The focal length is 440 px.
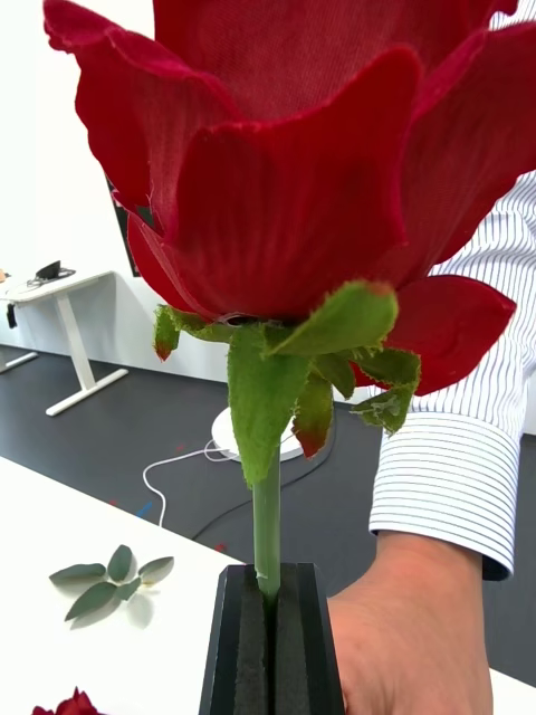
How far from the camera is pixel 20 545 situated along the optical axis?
592 millimetres

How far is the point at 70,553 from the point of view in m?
0.57

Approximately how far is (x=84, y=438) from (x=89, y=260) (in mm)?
1105

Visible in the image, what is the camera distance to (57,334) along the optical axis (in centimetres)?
337.1

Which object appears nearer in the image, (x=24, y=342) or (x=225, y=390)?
(x=225, y=390)

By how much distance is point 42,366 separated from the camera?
3.36 metres

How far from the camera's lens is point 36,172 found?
8.387 feet

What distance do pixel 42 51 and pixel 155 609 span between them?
2625 millimetres

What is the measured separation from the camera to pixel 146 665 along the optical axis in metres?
0.42

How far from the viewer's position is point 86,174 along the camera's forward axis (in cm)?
237.8

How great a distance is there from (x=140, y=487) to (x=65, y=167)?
180.3cm

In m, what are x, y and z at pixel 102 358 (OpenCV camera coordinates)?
(-1.161, -0.008, 3.173)

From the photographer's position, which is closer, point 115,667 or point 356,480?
point 115,667

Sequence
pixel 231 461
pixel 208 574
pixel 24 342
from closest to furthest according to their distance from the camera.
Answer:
pixel 208 574, pixel 231 461, pixel 24 342

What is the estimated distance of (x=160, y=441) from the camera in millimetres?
2212

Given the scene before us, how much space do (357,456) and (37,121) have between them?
7.916ft

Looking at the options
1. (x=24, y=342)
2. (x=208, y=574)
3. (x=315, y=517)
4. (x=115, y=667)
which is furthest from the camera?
(x=24, y=342)

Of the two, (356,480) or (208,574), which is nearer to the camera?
(208,574)

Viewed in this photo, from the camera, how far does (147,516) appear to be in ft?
5.68

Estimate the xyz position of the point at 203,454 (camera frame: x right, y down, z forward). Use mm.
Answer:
(-275, 445, 2057)

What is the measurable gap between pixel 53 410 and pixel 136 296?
0.86 meters

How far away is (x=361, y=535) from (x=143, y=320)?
6.076ft

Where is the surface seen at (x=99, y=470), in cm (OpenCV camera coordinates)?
(-76.4, 52.5, 205.6)
